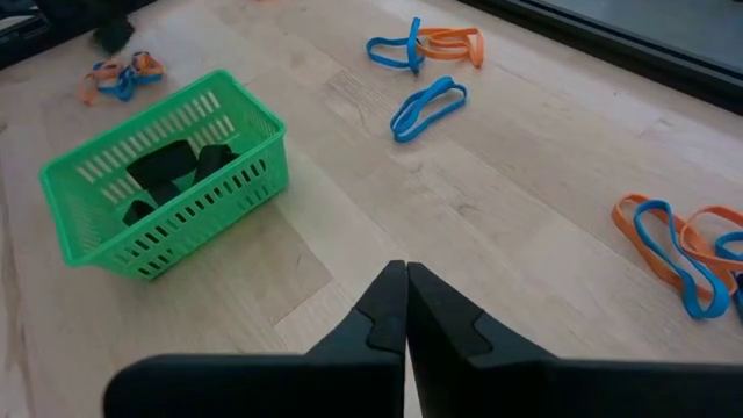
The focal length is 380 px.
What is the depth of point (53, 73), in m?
0.470
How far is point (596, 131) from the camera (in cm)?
27.9
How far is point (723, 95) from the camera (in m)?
0.270
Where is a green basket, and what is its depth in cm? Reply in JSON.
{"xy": [213, 114], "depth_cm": 31.6}
